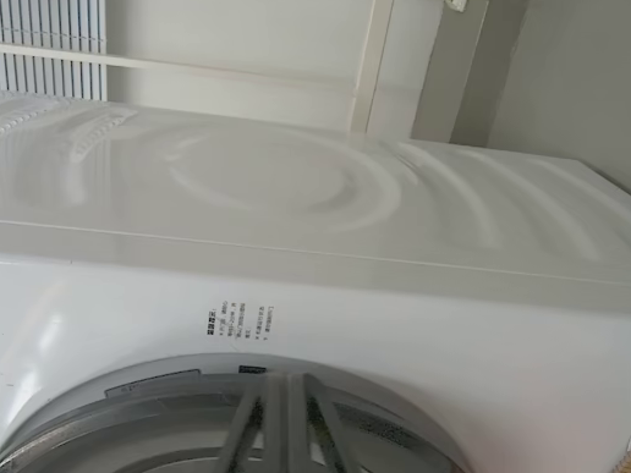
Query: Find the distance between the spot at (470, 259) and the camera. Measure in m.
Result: About 0.494 m.
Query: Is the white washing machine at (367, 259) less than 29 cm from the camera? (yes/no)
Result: No.
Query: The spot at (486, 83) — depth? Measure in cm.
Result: About 118.9 cm.
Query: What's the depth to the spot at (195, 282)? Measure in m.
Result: About 0.407 m.
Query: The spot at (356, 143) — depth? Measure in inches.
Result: About 31.2 in.
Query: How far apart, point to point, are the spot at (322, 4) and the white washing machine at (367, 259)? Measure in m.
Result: About 1.002 m.
